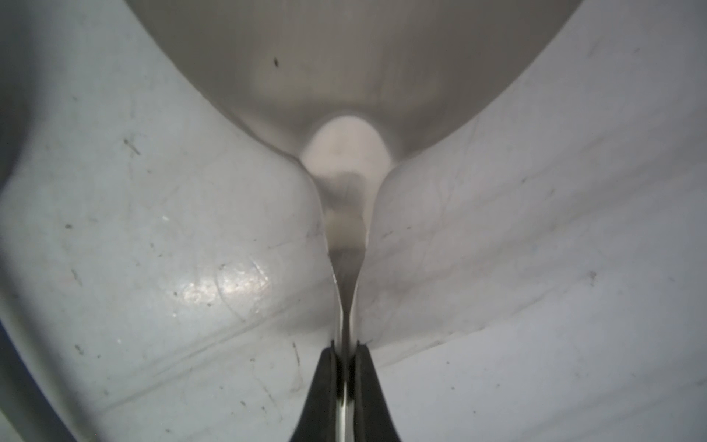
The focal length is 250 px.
> How far back from the lens is the surface at 427,70, in meters?
0.068
> For this image, determine the depth of the metal spatula at pixel 352,56. [meters]
0.066
> Along the optical axis, what's the offset from the surface at 567,131 to the surface at 391,349, in meters?
0.026
> Tell me the distance from the viewpoint to the surface at 228,332. [meters]
0.095
> Judging from the image, how far is the surface at 67,44 from the metal spatula at pixel 352,56, in meters?
0.072
> Tell me the distance from the viewpoint to the surface at 67,44. [meters]
0.062
> How far from the surface at 427,70 is the surface at 112,77, in meters?
0.084
